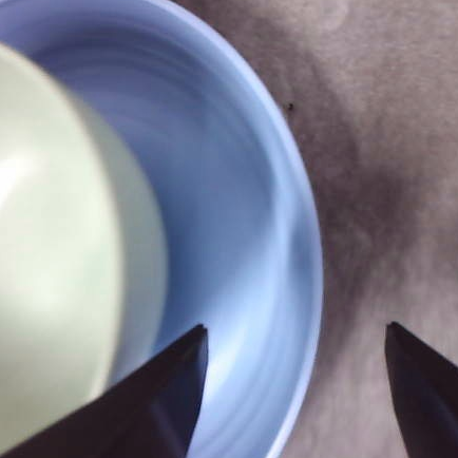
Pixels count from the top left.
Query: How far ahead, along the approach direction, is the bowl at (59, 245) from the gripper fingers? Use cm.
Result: 6.4 centimeters
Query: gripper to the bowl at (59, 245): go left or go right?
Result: left
